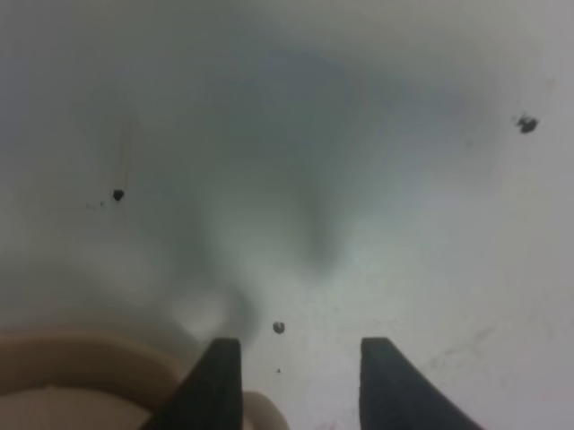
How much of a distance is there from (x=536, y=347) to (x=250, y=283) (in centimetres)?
9.8

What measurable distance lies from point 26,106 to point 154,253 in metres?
0.054

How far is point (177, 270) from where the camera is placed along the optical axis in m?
0.166

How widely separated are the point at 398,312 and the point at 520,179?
0.056 m

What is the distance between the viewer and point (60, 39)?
0.147m

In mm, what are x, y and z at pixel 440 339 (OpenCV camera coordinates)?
(49, 40, 181)

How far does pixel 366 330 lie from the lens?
0.176 metres

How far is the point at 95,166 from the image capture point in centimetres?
15.6

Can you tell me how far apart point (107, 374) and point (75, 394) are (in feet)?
0.036

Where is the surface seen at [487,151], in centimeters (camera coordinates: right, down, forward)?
(5.9, -2.0, 16.4)

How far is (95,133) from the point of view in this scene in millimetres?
154

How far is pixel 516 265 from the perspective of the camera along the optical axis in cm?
17.7

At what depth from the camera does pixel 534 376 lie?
0.606 ft

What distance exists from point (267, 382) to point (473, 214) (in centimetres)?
8.5

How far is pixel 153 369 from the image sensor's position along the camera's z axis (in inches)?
6.82

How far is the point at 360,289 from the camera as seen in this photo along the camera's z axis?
173 mm

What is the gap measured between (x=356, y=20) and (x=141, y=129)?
2.65 inches

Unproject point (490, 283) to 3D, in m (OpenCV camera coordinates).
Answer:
(0.064, 0.021, 0.178)
